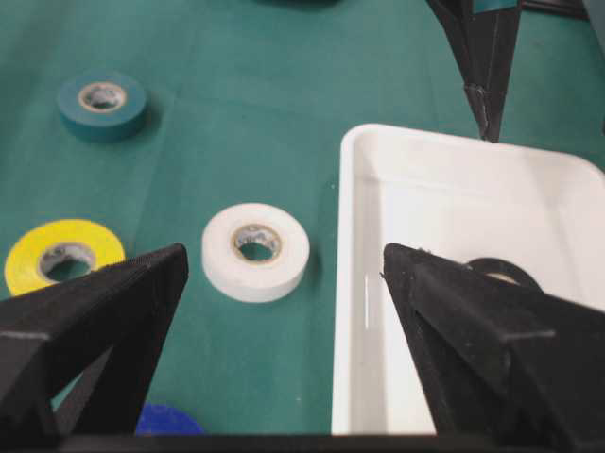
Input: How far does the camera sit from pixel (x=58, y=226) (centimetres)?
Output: 41.9 cm
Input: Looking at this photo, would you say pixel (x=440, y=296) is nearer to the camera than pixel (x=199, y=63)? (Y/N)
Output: Y
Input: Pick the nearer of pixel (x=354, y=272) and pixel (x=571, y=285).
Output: Pixel (x=354, y=272)
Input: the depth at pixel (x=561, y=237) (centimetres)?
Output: 51.0 cm
